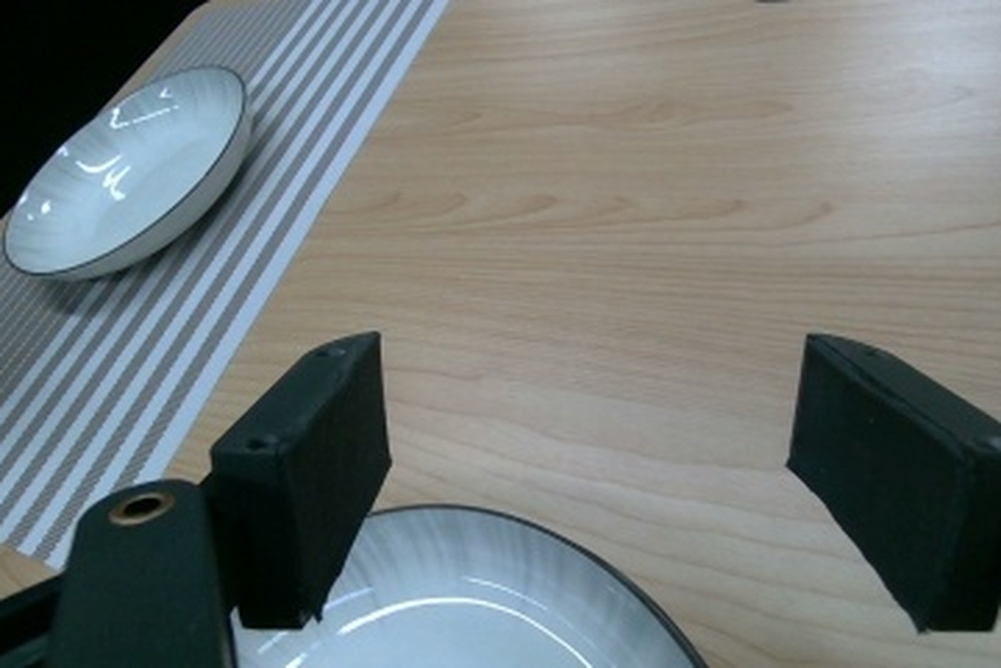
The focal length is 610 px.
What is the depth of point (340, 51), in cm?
43.4
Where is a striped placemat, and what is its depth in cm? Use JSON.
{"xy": [90, 363], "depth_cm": 33.3}
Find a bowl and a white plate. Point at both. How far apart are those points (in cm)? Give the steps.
Bowl: pixel (134, 176), depth ~ 42.4 cm
White plate: pixel (465, 591), depth ~ 17.0 cm
Gap in the image plane ~ 32.3 cm
Depth gap = 42.4 - 17.0 = 25.4 cm
Total distance = sqrt(gap in the image plane**2 + depth gap**2) = sqrt(32.3**2 + 25.4**2) = 41.1 cm
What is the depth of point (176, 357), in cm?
31.2
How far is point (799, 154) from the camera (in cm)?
25.2
